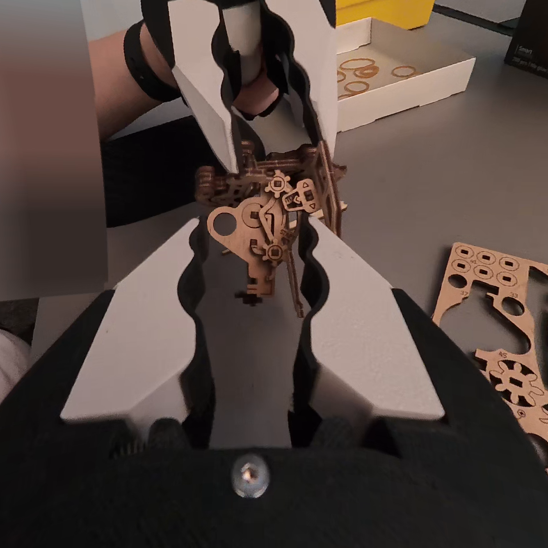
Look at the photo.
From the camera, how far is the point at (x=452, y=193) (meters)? It's 0.260 m away.
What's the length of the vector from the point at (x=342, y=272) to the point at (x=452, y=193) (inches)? I'd say 8.2 in.
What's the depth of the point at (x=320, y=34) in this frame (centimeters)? I'd estimate 14.4 cm.
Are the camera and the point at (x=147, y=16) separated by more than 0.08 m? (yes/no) Yes
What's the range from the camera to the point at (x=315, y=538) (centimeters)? About 4.8 cm.
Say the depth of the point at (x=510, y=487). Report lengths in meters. 0.058 m.
